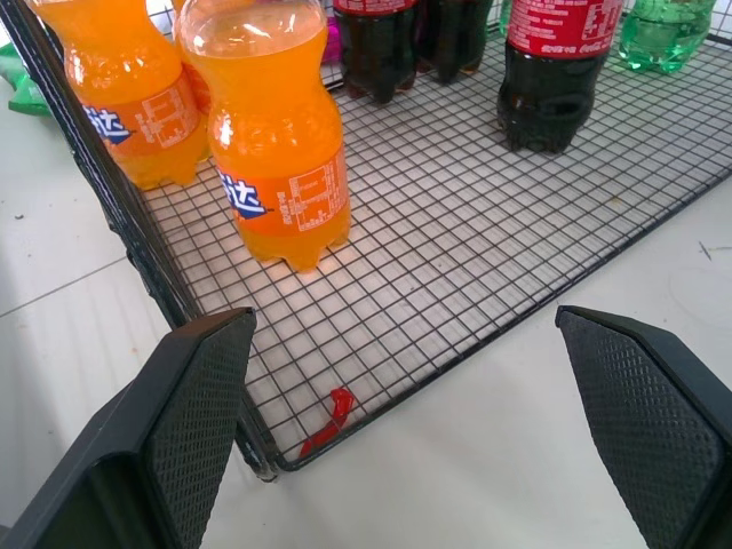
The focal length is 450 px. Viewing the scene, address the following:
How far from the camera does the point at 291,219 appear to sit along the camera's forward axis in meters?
0.214

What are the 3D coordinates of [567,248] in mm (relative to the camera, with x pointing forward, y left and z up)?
(248, -112, 16)

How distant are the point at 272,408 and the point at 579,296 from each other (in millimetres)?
159

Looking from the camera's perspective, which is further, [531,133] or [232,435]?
[531,133]

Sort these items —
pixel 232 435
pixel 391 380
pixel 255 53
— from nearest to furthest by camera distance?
pixel 232 435 → pixel 255 53 → pixel 391 380

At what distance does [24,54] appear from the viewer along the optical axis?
0.337 ft

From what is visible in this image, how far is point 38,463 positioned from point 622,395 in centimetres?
22.2

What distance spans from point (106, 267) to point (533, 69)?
0.273 m

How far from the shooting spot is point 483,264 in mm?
245

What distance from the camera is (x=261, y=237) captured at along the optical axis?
0.224 metres

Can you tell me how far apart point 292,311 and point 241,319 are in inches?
5.43

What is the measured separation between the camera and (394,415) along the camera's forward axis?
7.61 inches

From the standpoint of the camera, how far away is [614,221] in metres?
0.259

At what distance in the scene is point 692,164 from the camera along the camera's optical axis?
289 millimetres

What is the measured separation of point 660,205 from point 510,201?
0.286 feet

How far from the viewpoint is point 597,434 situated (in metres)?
0.087

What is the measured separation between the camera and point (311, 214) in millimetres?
217

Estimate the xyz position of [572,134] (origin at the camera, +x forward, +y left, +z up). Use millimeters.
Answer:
(289, -135, 93)

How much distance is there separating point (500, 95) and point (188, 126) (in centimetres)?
20.4

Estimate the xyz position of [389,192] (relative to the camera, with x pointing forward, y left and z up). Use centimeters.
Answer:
(29.0, -1.6, 5.4)

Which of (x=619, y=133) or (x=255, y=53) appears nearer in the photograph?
(x=255, y=53)

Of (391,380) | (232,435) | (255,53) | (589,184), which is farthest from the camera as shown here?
(589,184)

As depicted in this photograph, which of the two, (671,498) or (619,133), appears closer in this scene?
(671,498)
